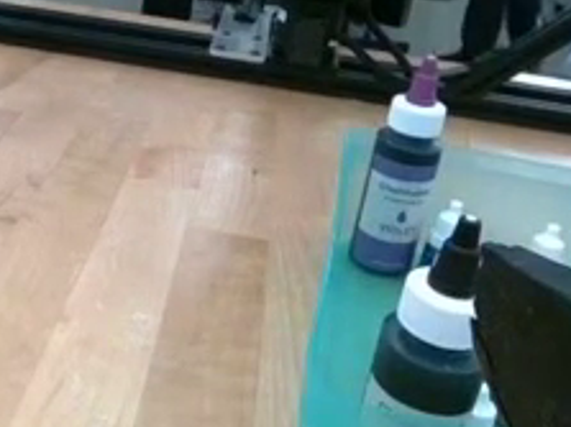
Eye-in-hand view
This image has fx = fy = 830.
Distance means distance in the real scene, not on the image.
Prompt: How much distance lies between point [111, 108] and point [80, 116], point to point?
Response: Roughly 3.6 centimetres

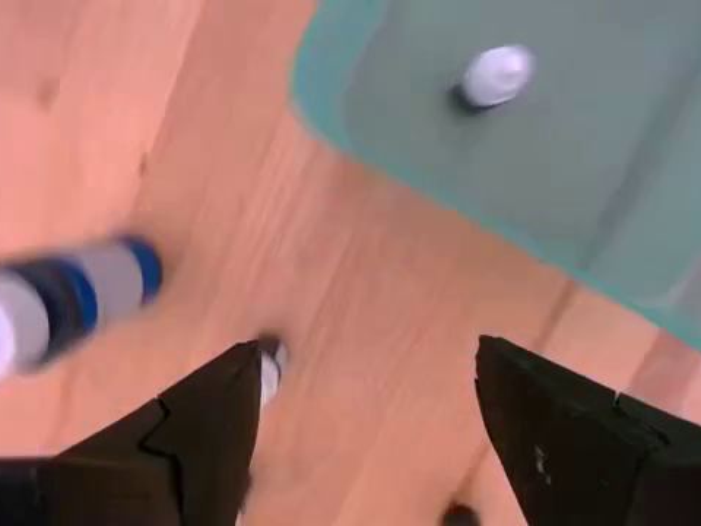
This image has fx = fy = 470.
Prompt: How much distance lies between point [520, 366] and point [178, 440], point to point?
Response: Roughly 6.1 centimetres

